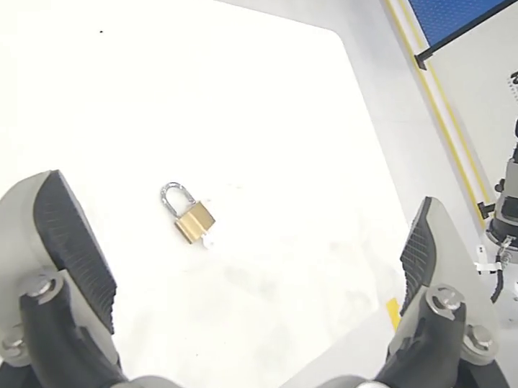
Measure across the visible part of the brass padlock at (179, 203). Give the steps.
True size ≈ 7.8 cm
Endpoints: (165, 185), (204, 234)
Apparent size = √((204 − 165)² + (234 − 185)²) = 63 px
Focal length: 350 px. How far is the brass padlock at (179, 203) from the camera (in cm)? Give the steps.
Distance from the camera = focal length × true size / apparent size = 350 × 7.8 / 63 = 43.3 cm
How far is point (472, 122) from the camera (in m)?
2.797
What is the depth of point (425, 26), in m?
2.936
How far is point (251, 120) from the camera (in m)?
0.545
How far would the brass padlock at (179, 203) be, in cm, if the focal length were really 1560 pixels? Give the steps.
Distance from the camera = focal length × true size / apparent size = 1560 × 7.8 / 63 = 193.1 cm
